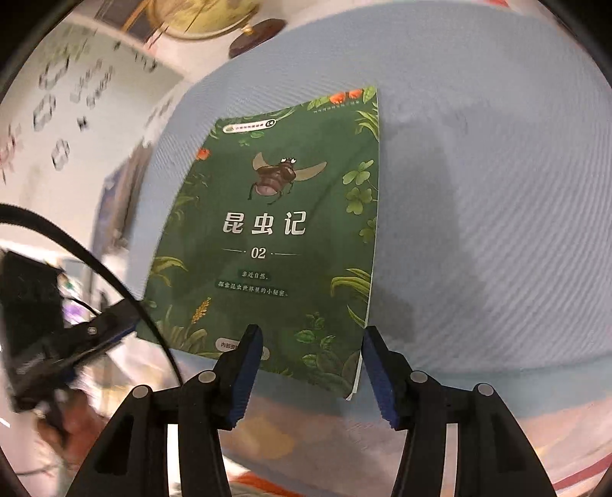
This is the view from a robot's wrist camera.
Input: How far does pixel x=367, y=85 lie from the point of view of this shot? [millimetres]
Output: 157
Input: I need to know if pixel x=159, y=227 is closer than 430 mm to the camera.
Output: Yes
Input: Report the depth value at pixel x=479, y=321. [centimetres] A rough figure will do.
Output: 11
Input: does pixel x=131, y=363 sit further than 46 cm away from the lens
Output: No
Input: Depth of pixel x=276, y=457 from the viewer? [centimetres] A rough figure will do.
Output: 15
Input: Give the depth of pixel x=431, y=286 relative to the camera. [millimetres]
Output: 123
